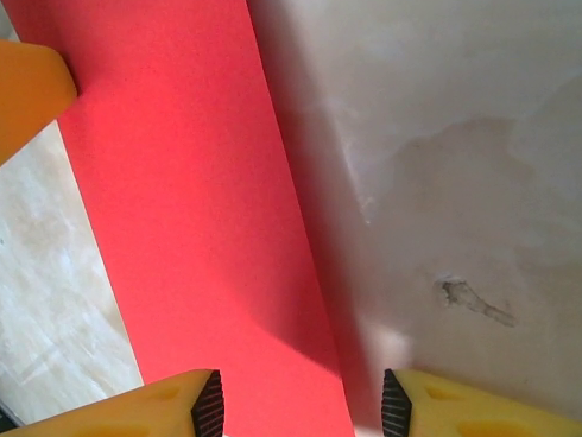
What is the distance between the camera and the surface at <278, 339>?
Approximately 115 millimeters
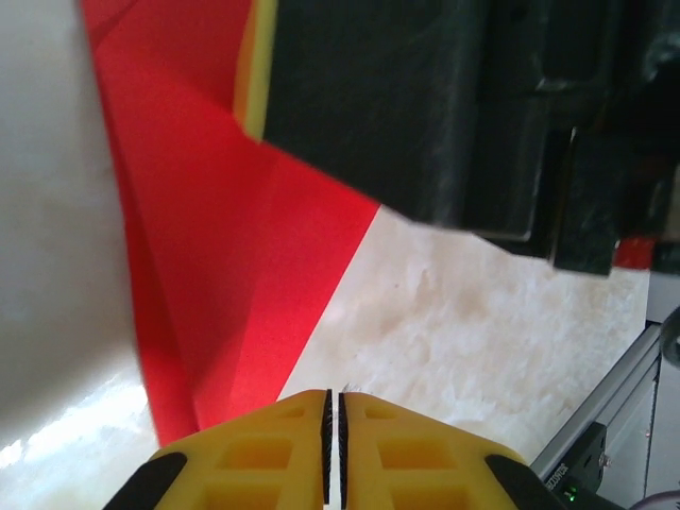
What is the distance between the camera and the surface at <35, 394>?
Approximately 97 millimeters
